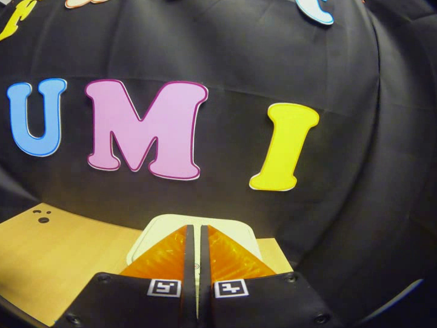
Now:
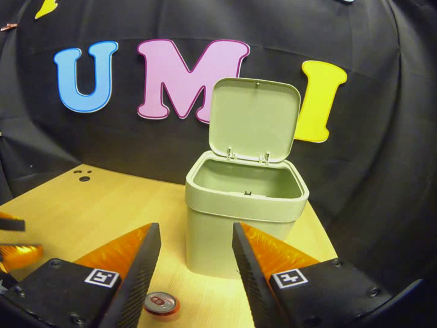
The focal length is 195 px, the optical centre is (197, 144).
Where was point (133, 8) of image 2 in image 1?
[86, 39]
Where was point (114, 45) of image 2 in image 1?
[63, 83]
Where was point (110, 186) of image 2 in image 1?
[69, 230]
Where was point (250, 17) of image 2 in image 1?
[212, 52]
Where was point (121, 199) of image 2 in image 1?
[80, 248]
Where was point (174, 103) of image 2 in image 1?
[125, 155]
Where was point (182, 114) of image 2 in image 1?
[134, 166]
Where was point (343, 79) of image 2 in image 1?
[315, 121]
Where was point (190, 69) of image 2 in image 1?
[140, 117]
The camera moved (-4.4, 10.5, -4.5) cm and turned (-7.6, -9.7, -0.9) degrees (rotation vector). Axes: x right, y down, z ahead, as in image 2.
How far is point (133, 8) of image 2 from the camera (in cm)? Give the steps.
In image 1: (86, 39)
Lens distortion: too large to triangulate
Depth ≈ 49.7 cm
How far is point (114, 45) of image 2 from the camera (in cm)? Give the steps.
In image 1: (63, 83)
Lens distortion: too large to triangulate
Depth ≈ 55.3 cm
